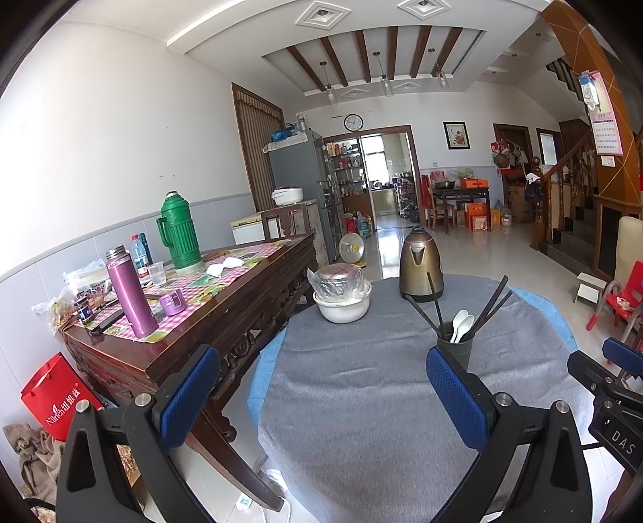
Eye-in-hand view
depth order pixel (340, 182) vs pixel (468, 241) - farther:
pixel (340, 182)
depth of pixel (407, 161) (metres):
4.20
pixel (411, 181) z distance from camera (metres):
4.35
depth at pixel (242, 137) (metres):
2.40
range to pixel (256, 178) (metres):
2.70
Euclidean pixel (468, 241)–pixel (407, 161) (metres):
2.11
